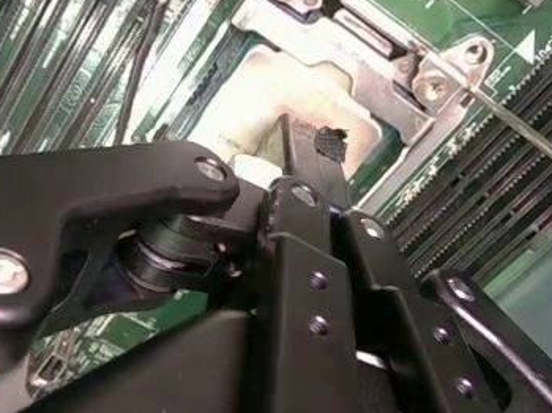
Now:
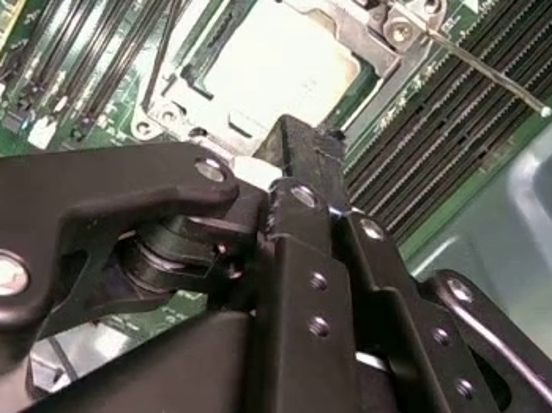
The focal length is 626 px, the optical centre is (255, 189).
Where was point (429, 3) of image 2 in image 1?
[471, 52]
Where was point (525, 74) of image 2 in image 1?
out of view
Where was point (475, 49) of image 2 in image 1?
[527, 108]
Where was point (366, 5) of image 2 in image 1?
[390, 55]
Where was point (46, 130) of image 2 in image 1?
out of view
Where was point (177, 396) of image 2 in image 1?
on the gripper
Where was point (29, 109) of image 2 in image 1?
out of view
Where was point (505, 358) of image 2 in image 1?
on the gripper
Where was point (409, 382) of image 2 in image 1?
on the gripper
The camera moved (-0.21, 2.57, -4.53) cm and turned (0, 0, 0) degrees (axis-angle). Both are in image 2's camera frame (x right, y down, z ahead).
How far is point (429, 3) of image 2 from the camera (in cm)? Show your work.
Same point in image 1: (471, 52)
Lens distortion: small
With the camera's turn undone = (471, 52) rotated by (0, 0, 0) degrees = (471, 52)
Parallax in y = 52 - 3 = 49 px
Pixels from centre = 52 - 189 = -137 px
Depth = (focal length · move down - pixels from centre · move ahead) / parallax = (626 · 2.57 - (-137) · (-4.53)) / 49 = (1608.82 - 620.61) / 49 = 988.21 / 49 = 20.2 cm
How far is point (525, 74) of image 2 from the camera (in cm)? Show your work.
Same point in image 1: out of view, so can't triangulate
Depth by eye ≈ 21.2 cm
